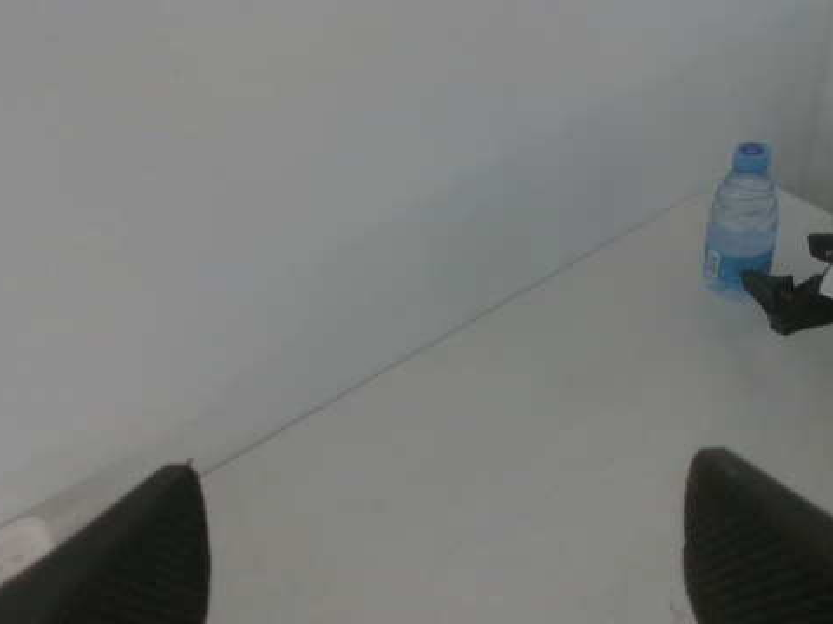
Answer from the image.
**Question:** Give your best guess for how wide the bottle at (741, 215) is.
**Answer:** Approximately 6.3cm

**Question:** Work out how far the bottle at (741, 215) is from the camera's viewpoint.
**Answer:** Approximately 74.6cm

